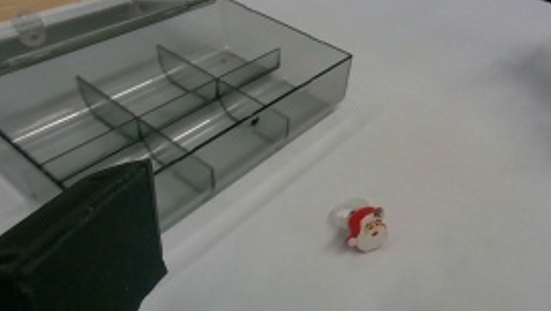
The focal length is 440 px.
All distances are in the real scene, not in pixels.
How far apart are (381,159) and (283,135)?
0.064m

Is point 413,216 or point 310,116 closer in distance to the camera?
point 413,216

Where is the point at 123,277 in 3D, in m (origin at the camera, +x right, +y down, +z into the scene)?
(-0.025, 0.021, 0.078)

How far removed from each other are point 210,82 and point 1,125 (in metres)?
0.119

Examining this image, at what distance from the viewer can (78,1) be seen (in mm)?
442

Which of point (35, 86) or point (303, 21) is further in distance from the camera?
point (303, 21)

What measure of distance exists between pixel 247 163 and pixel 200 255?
0.197ft

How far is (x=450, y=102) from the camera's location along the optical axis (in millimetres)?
327

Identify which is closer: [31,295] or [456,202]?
[31,295]

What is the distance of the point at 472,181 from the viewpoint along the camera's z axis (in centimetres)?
26.5

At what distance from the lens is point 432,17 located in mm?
439

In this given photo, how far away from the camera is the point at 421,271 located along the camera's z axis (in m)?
0.216

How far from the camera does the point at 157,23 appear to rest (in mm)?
312

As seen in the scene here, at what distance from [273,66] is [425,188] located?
5.62 inches

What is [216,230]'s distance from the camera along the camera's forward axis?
0.765ft

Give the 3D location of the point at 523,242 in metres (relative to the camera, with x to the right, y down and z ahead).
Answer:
(0.138, 0.049, 0.230)

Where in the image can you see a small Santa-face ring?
(366,228)

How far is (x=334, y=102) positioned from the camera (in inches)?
11.92
